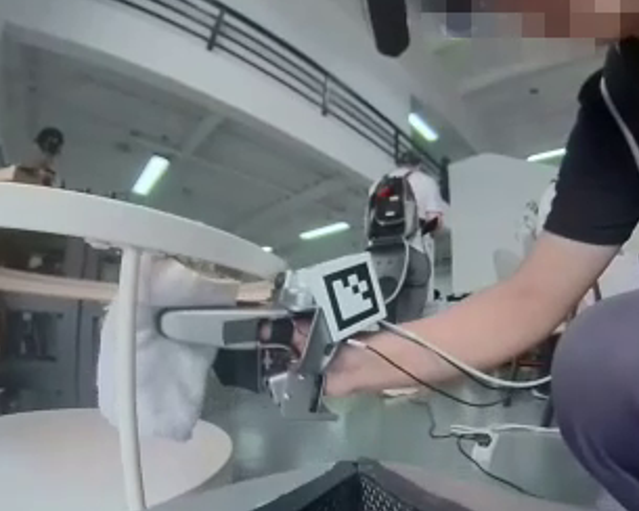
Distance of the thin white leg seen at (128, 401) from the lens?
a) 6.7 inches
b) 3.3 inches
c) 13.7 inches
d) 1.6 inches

a)

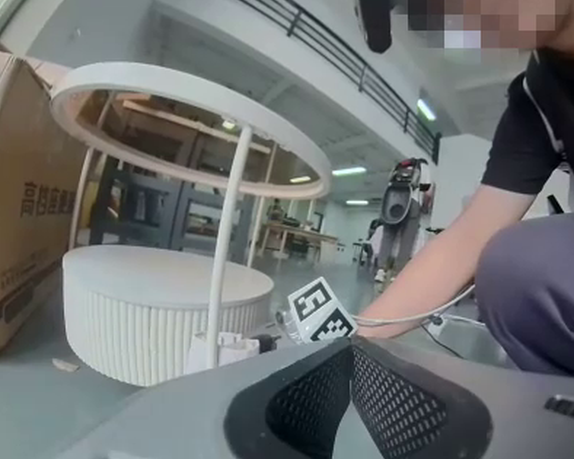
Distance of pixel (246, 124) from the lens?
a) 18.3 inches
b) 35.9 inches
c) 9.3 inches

c)

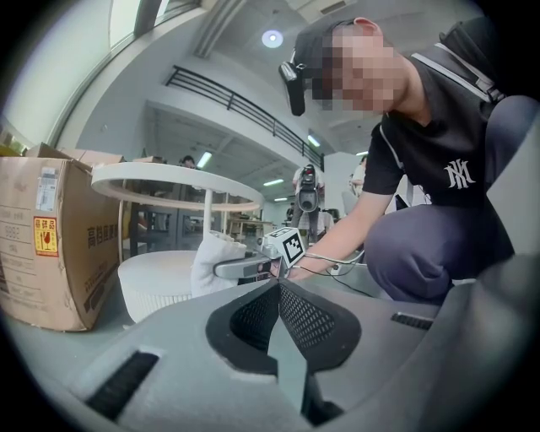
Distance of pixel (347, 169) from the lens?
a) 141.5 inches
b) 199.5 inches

b)

